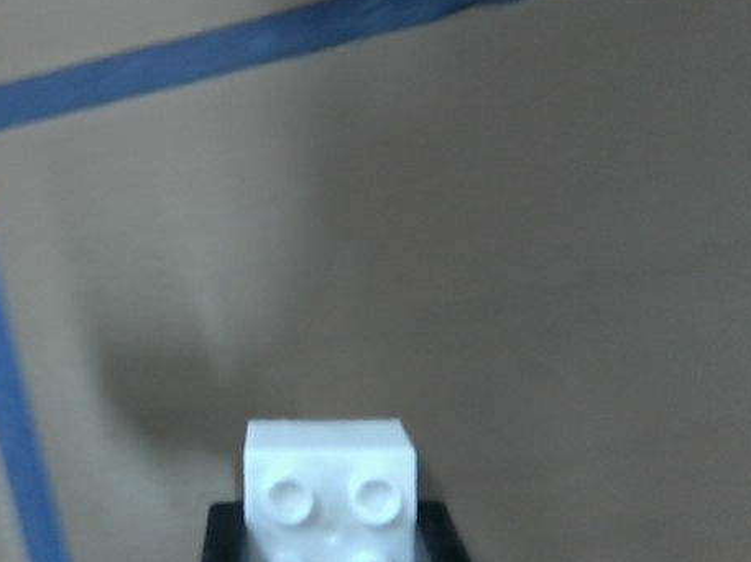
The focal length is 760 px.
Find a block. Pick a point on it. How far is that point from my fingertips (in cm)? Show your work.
Where the fingertips would meet: pixel (334, 541), depth ≈ 16.0 cm
Block: pixel (331, 483), depth ≈ 14.8 cm
Ahead = object depth - fingertip depth = 14.8 - 16.0 = -1.2 cm
Right of the fingertips ≈ -0.2 cm
Down from the fingertips ≈ -1.6 cm
Total distance = √(ahead² + right² + down²) = √((-1.2)² + (-0.2)² + (-1.6)²) = 2.0 cm
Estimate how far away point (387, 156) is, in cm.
18.7
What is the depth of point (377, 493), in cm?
14.8
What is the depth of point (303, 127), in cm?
18.8
